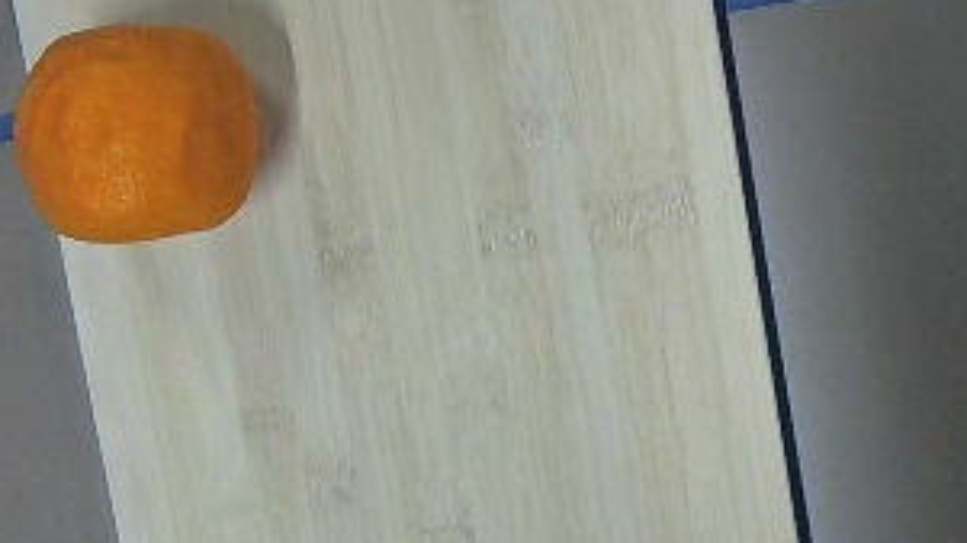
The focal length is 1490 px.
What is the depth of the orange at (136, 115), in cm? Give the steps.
Physical span ≈ 6.6 cm
Edge pixels: (136, 27), (136, 239)
Apparent span = 239 - 27 = 212 px
Depth = focal length * physical span / apparent span = 1490 * 6.6 / 212 = 46.4 cm
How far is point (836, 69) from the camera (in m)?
0.521
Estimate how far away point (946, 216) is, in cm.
52.4
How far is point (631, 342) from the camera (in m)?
0.523
